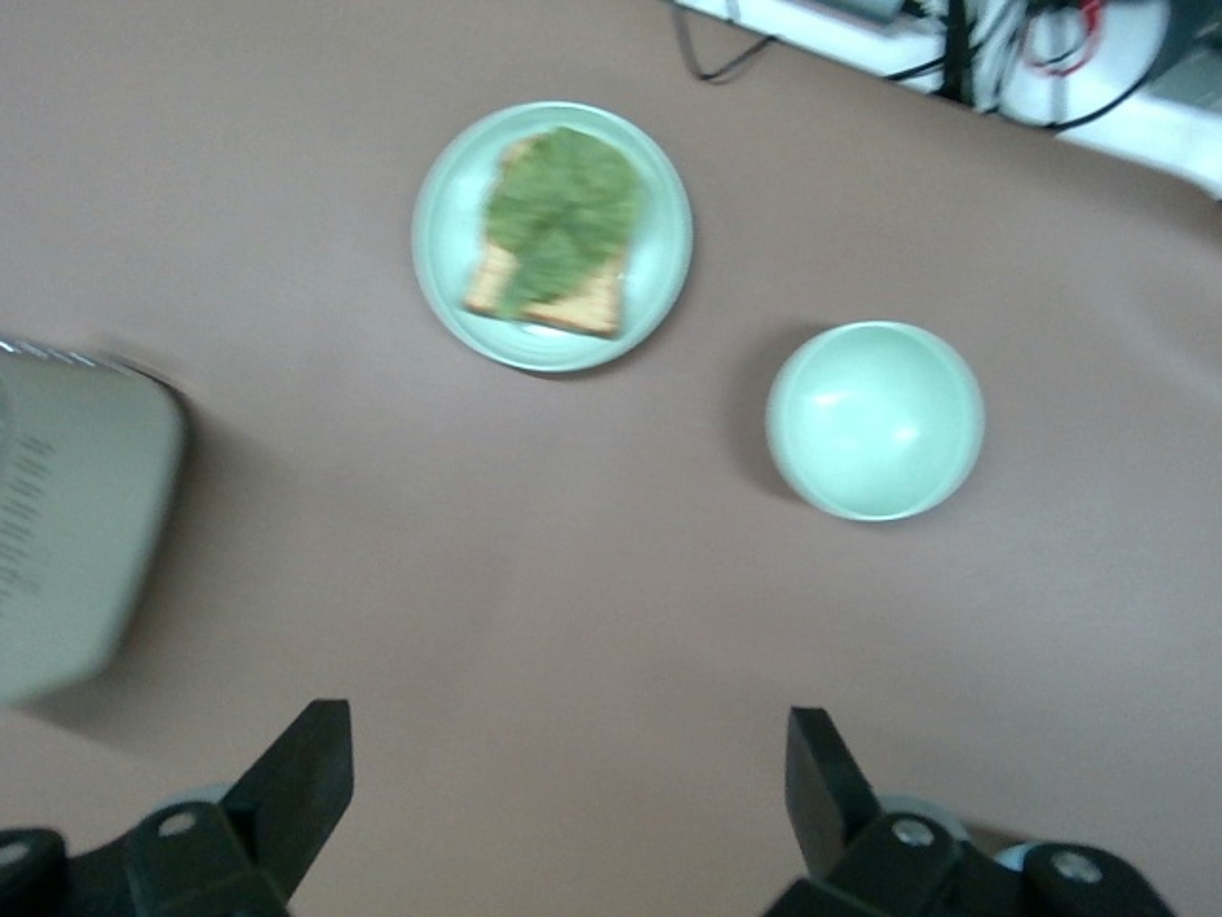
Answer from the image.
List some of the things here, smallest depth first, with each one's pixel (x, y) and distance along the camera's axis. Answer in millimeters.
- green lettuce leaf: [569, 201], 538 mm
- bread slice: [594, 308], 542 mm
- mint green bowl: [869, 421], 543 mm
- mint green plate: [451, 199], 557 mm

